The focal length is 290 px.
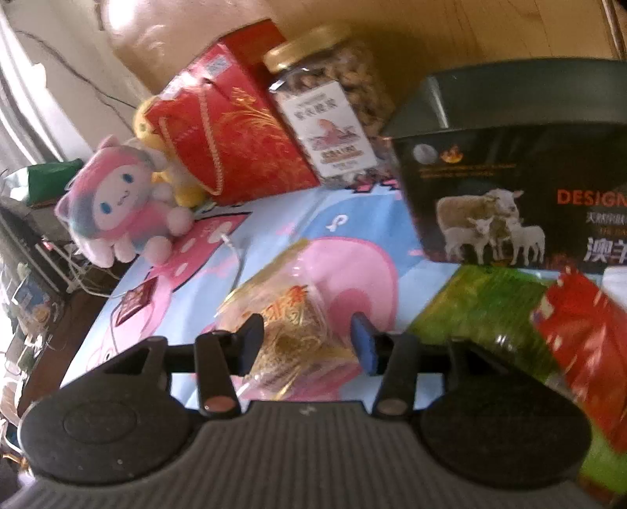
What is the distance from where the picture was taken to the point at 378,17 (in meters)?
0.239

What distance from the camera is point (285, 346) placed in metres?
0.145

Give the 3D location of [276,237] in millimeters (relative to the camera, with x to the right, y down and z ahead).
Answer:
(-27, -13, 277)

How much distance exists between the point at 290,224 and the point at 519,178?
0.215 metres

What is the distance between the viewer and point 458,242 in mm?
139

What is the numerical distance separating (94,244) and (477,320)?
43.0 cm

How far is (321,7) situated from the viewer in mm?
255

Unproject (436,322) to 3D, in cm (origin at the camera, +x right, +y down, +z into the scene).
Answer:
(6.5, 3.5, 13.2)

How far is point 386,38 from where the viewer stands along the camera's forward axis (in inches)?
10.13

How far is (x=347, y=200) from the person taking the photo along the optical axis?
262 mm

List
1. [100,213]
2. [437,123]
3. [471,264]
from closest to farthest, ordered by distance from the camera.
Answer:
[437,123] < [471,264] < [100,213]

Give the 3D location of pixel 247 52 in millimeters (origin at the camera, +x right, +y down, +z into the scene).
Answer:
(-56, -194, 233)

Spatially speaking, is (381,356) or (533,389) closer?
(533,389)

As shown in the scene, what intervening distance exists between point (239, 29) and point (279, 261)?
0.767ft

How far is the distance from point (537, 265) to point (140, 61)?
66.0 centimetres

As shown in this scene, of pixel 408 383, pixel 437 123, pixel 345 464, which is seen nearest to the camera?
pixel 345 464

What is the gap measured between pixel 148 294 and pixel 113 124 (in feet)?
1.579

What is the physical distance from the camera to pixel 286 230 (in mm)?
276

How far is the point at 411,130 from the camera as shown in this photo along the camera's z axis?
11.5 centimetres

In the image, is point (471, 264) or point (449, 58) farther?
point (449, 58)

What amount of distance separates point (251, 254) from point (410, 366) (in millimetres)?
223

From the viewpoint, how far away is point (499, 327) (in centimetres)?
11.0
